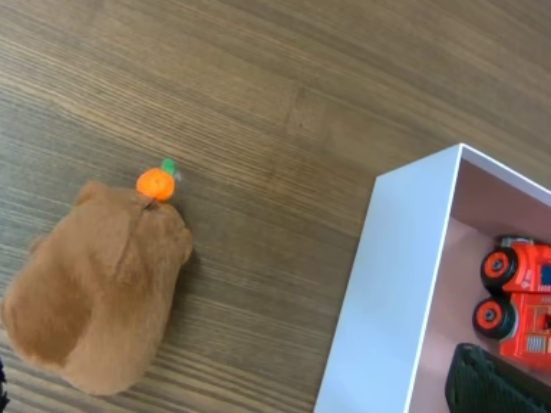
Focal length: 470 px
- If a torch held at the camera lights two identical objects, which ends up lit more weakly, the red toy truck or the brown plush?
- The red toy truck.
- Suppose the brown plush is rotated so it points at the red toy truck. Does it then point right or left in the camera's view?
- Right.
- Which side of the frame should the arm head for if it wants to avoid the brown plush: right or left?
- Right.
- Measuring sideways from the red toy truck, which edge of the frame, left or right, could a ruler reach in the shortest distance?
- Right.
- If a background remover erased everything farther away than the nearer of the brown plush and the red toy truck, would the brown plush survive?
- Yes.
